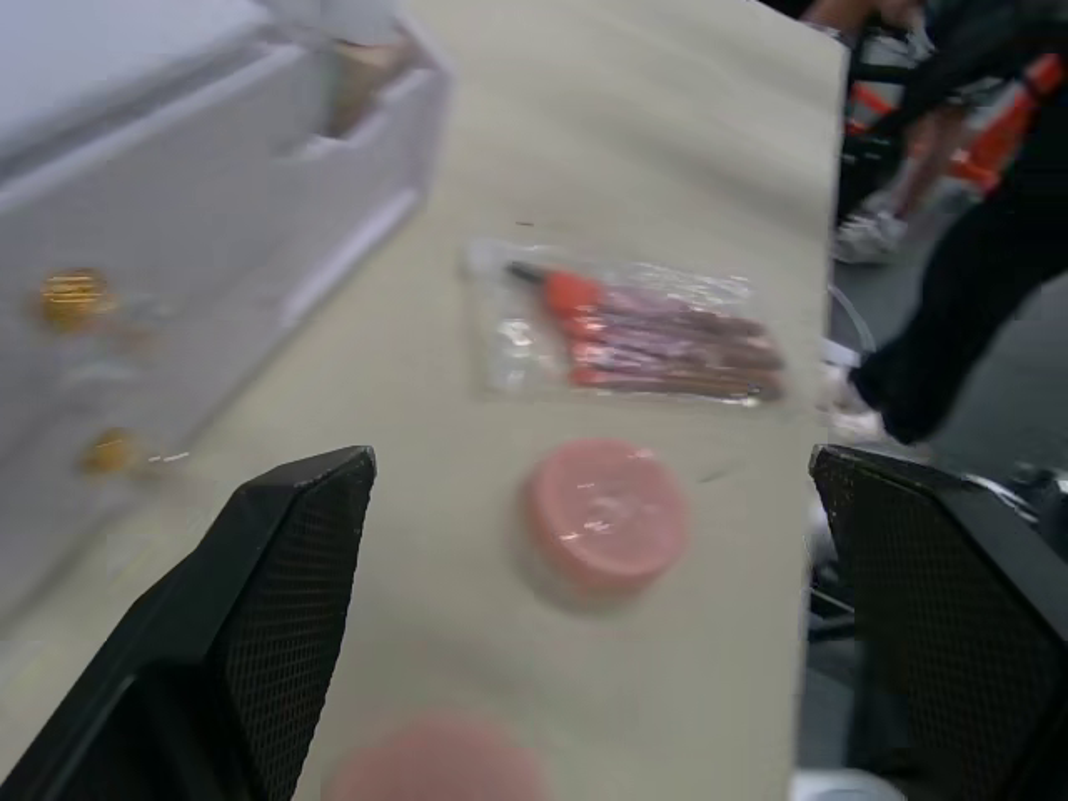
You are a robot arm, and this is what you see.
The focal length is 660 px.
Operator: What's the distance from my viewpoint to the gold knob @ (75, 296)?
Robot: around 12.6 centimetres
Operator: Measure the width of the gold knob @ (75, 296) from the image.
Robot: around 1.4 centimetres
